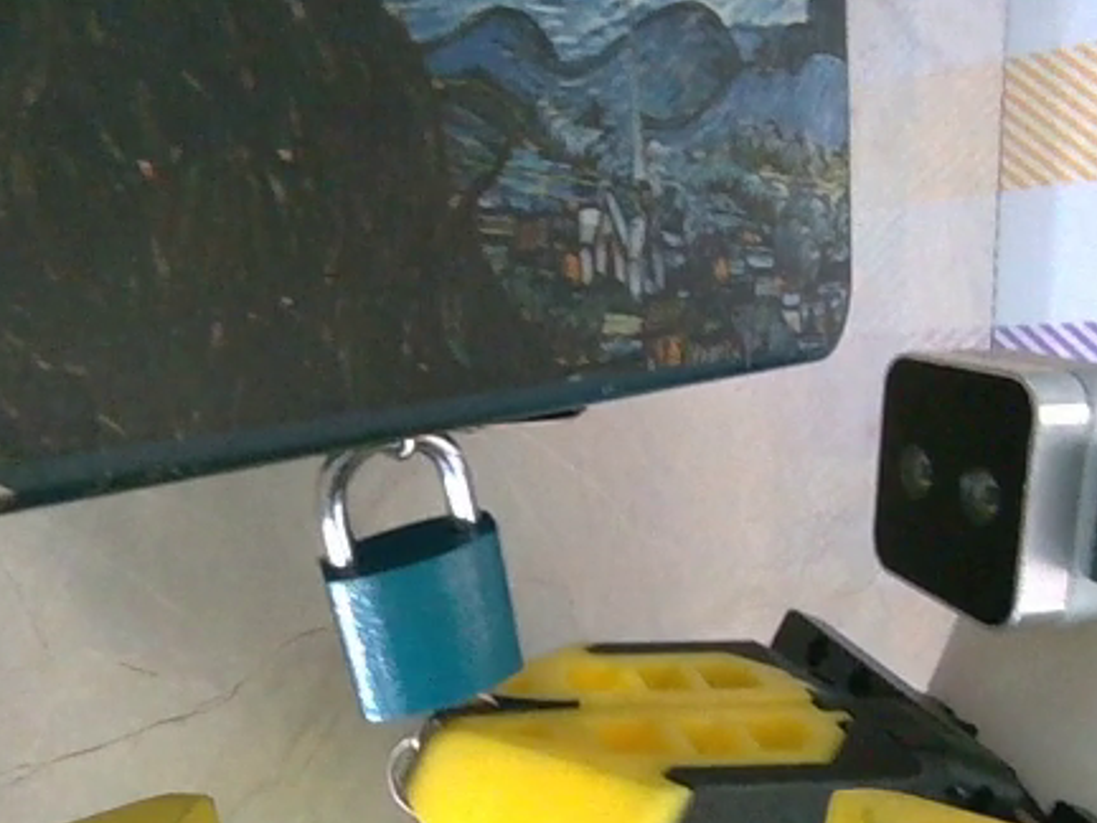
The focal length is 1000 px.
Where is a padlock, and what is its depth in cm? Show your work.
Position in the image: (422, 605)
Opposite edges: (330, 598), (500, 555)
Span in pixels = sqrt((500 - 330)^2 + (598 - 555)^2) = 175 px
True span ≈ 2.4 cm
Distance = focal length * true span / span in pixels = 1000 * 2.4 / 175 = 13.7 cm
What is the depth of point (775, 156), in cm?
14.0
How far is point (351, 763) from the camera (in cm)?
18.5
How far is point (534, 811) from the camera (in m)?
0.139
